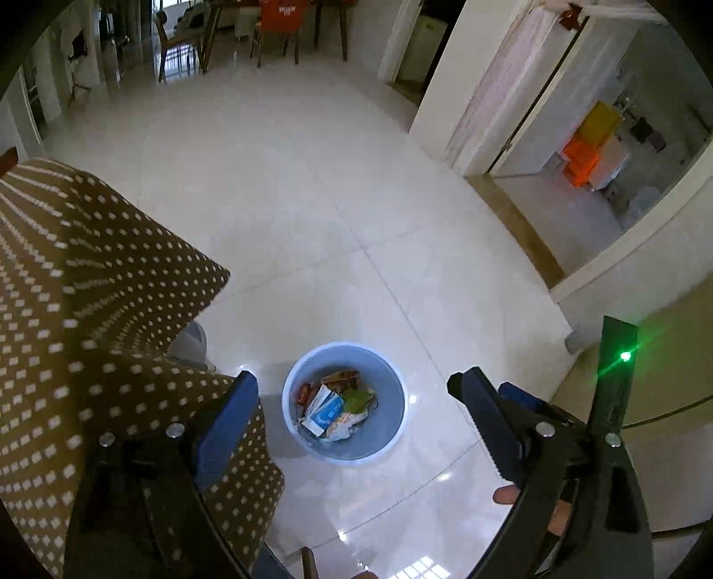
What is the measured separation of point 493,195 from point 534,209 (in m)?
0.411

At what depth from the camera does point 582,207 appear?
2.072 metres

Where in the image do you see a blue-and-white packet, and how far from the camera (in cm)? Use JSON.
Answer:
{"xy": [327, 409], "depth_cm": 66.3}

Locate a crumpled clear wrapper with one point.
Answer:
[343, 427]

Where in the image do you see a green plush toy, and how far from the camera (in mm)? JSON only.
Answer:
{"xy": [356, 398], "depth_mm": 679}

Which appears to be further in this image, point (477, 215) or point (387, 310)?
point (477, 215)

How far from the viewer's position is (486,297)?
1.106 m

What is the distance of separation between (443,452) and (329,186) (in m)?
1.165

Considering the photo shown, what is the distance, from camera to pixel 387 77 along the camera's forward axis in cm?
204.2

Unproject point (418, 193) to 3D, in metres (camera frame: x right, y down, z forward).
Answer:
(0.306, -0.536, 1.301)

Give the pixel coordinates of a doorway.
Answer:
(556, 156)

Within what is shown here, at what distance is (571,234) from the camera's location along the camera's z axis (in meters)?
1.667

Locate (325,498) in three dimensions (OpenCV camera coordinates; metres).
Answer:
(-0.097, 0.577, 0.636)

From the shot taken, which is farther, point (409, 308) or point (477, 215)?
point (477, 215)

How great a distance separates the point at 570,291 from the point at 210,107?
2505mm

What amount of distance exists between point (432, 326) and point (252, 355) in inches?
24.62

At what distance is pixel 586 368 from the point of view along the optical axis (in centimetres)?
99.4

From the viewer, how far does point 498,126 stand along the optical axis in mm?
1193

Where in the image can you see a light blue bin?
[348,458]

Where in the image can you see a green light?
(626,356)

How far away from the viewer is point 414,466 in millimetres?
735

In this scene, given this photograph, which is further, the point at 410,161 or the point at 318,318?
the point at 410,161

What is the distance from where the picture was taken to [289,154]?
1214mm
